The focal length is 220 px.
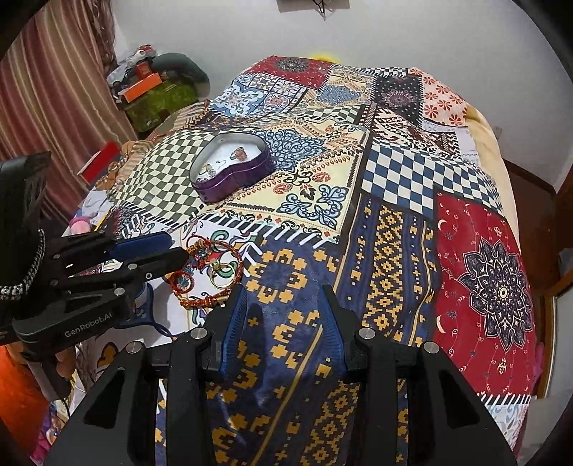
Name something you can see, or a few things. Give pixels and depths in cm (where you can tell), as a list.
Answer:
- striped curtain (53, 108)
- orange box (143, 86): 102.0 cm

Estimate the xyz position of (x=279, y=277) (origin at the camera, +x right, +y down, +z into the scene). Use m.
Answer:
(0.000, 0.027, 0.150)

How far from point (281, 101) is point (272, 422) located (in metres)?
0.586

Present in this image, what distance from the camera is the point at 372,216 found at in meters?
0.186

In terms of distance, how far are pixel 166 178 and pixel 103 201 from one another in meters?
0.594

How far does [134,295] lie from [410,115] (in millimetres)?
595

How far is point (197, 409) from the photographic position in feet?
0.144

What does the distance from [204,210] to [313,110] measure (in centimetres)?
25.3

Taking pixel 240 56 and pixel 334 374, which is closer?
pixel 334 374

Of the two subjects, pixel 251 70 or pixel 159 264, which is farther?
pixel 251 70

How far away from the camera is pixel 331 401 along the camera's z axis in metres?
0.094

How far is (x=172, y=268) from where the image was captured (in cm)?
15.0

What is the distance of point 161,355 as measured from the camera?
2.62 inches

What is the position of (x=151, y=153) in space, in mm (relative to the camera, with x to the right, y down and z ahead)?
(-233, -152, 336)

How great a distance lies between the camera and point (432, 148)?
26.1cm

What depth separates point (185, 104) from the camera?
54.65 inches

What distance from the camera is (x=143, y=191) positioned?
280 mm

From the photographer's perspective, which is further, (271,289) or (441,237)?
(441,237)
